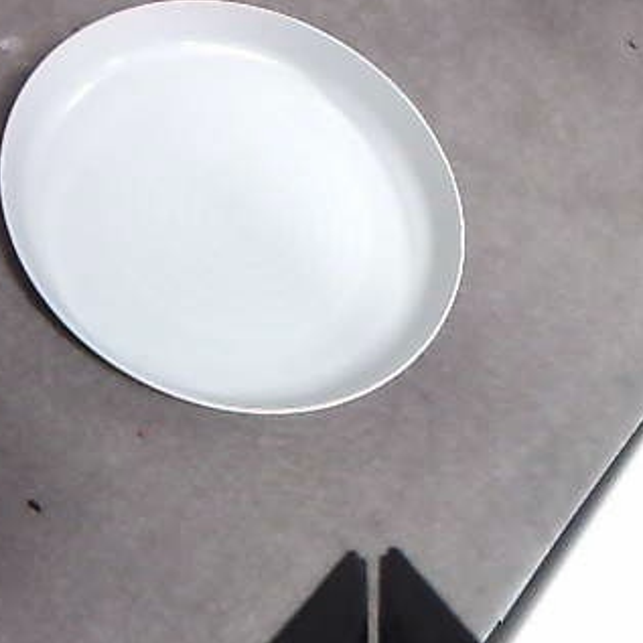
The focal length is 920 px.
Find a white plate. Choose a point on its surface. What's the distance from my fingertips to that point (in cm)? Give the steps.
Where the fingertips would meet: pixel (381, 577), depth ≈ 12.3 cm
White plate: pixel (234, 213), depth ≈ 38.2 cm
Ahead = object depth - fingertip depth = 38.2 - 12.3 = 25.9 cm
Right of the fingertips ≈ -5.9 cm
Down from the fingertips ≈ -8.9 cm
Total distance = √(ahead² + right² + down²) = √(25.9² + (-5.9)² + (-8.9)²) = 28.0 cm
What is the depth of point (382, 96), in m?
0.418
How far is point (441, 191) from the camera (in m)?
0.412
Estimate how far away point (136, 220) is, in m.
0.365
